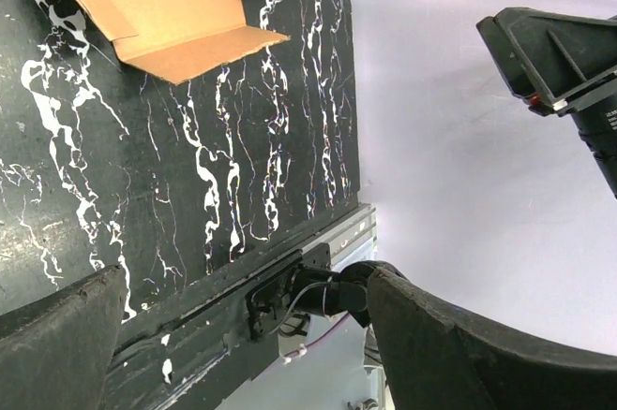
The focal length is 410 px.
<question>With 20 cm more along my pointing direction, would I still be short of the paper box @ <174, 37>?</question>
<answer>yes</answer>
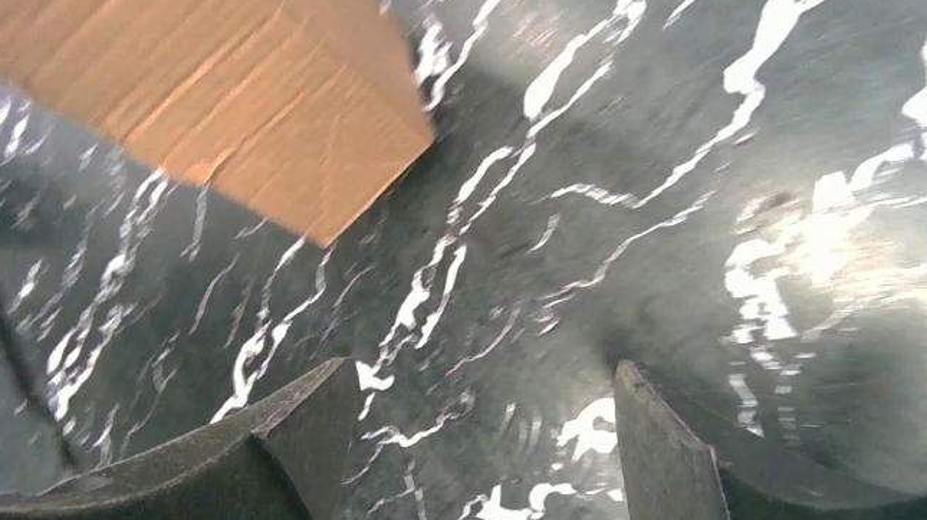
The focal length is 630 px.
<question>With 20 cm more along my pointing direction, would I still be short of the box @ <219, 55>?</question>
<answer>no</answer>
